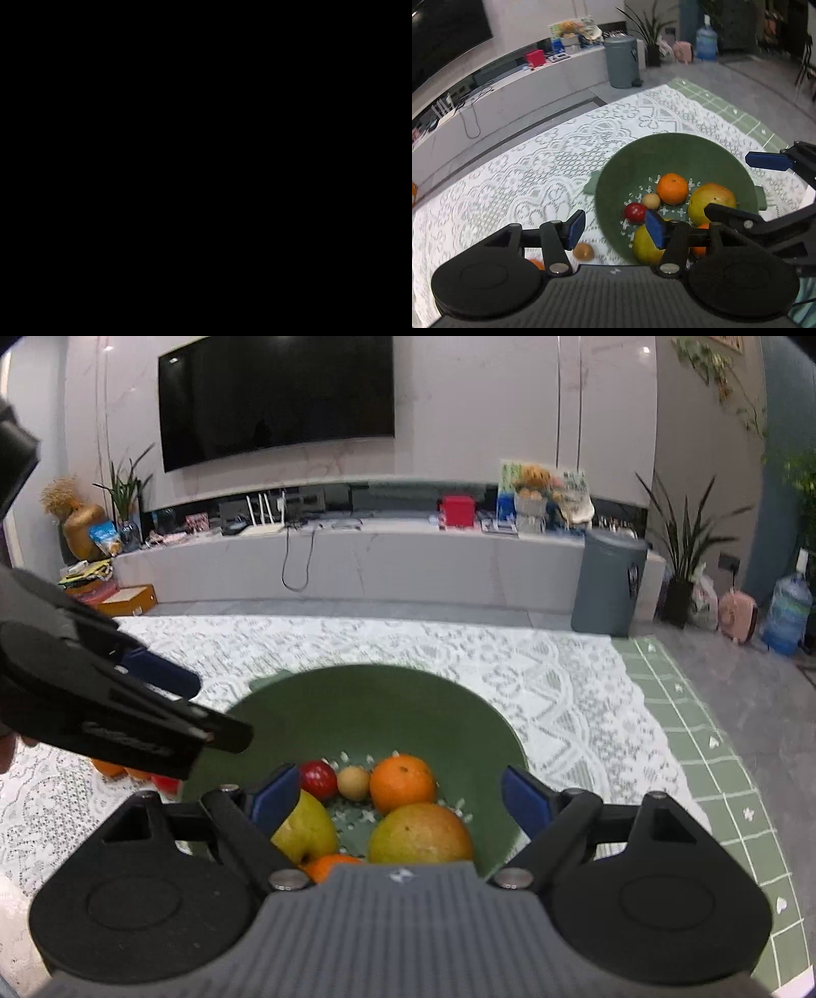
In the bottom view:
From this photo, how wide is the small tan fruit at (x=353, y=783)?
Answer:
2.3 cm
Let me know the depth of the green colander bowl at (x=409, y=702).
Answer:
28.3 cm from the camera.
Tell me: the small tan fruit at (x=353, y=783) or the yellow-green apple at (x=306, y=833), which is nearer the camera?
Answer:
The yellow-green apple.
